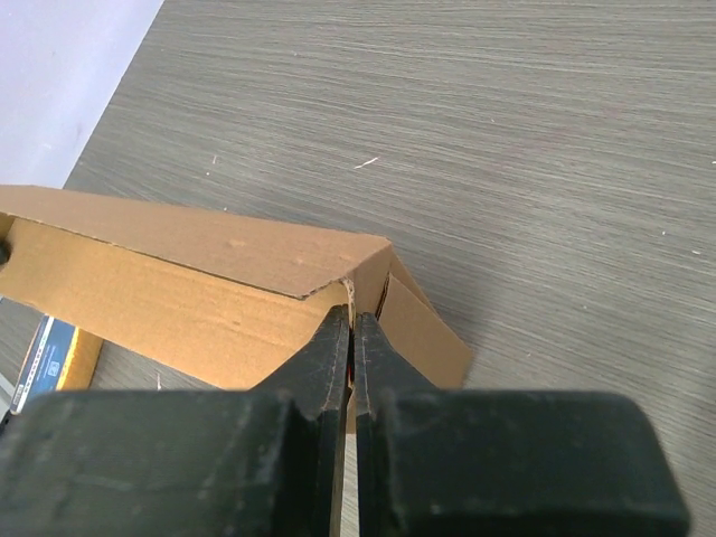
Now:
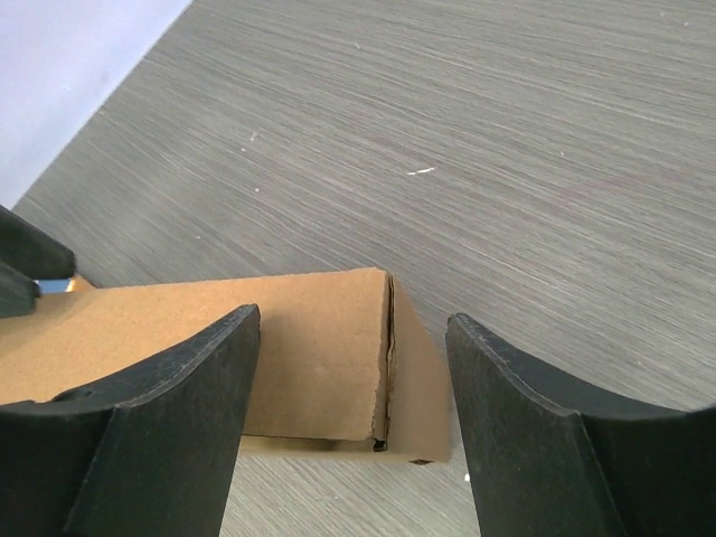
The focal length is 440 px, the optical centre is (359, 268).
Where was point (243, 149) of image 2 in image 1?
[207, 173]
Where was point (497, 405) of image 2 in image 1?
on the gripper
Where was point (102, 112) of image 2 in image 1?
[81, 163]
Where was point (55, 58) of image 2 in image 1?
[30, 122]
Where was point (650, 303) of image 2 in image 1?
[589, 249]
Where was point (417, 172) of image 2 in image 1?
[363, 164]
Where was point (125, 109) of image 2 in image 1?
[101, 155]
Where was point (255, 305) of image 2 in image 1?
moved
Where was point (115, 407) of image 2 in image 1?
on the gripper
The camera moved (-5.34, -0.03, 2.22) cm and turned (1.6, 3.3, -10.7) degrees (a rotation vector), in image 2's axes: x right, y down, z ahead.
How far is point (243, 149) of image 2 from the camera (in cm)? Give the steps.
In image 1: (207, 173)
Lens distortion: small
Without the rotation = (207, 173) rotated by (-1.6, -3.3, 10.7) degrees = (199, 155)
Shift in x = 199 - 243 = -44 px
Pixels from centre = 199 - 359 = -160 px
Depth = (focal length * move right - pixels from centre * move ahead) / shift = (440 * (-5.34) - (-160) * 2.22) / (-44) = (-2349.6 - (-355.2)) / (-44) = -1994.4 / (-44) = 45.3 cm
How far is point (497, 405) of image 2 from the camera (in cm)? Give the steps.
In image 1: it moves with the camera, so can't triangulate
Depth by eye: about 9.7 cm
